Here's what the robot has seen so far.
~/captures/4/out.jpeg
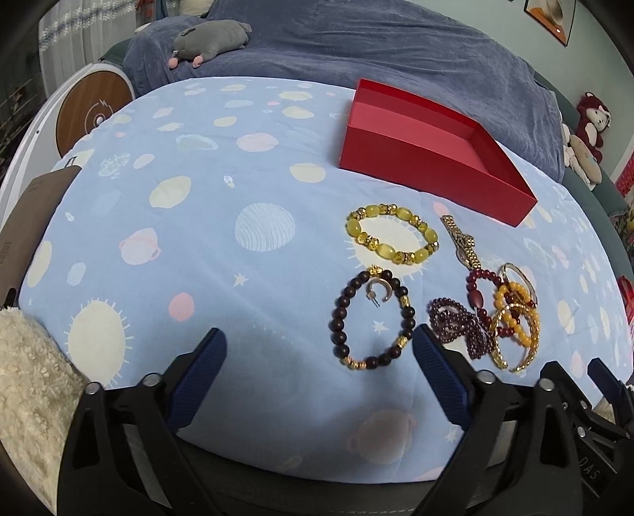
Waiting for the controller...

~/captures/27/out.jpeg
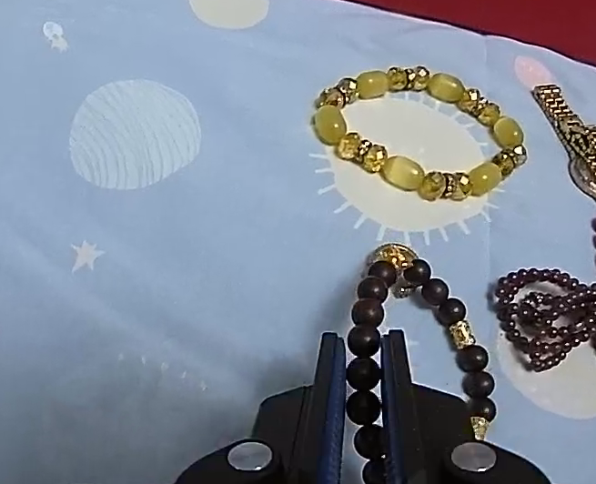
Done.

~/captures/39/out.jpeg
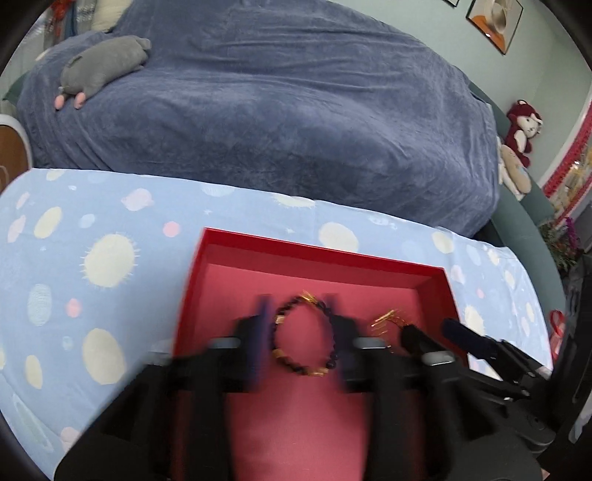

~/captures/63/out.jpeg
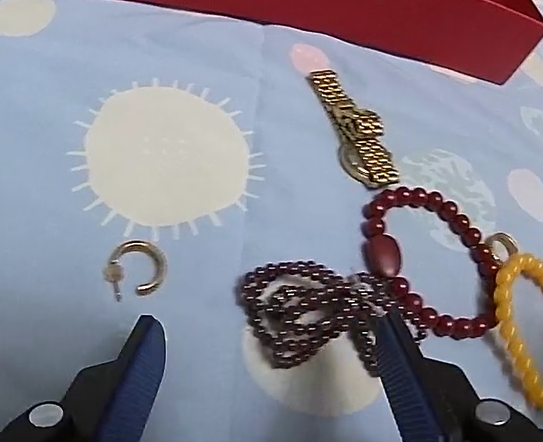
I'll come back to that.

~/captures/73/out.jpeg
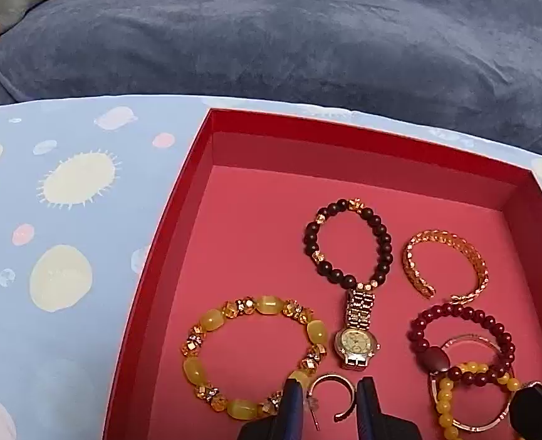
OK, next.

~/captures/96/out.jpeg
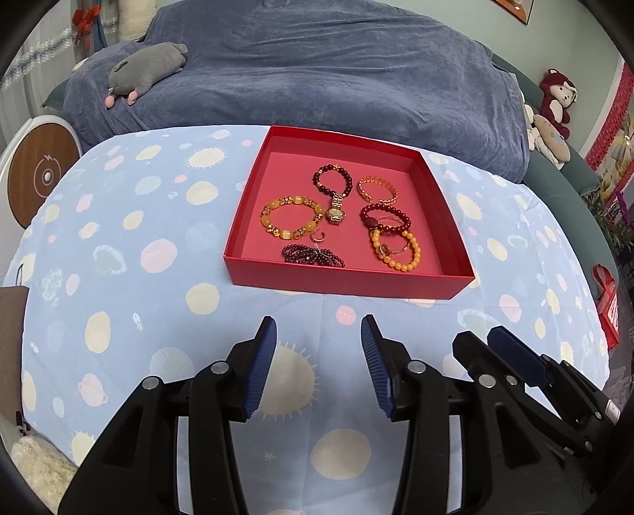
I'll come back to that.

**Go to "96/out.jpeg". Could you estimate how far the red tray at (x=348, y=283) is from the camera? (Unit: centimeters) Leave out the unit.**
21.7

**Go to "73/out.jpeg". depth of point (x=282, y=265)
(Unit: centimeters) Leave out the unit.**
22.5

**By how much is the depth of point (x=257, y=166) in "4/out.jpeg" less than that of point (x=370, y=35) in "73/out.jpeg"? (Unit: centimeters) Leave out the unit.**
46.8

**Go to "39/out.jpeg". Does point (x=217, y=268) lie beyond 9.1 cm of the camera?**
Yep

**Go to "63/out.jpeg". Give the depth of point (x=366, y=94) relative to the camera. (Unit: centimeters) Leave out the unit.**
21.0

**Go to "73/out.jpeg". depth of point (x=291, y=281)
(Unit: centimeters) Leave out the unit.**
21.8

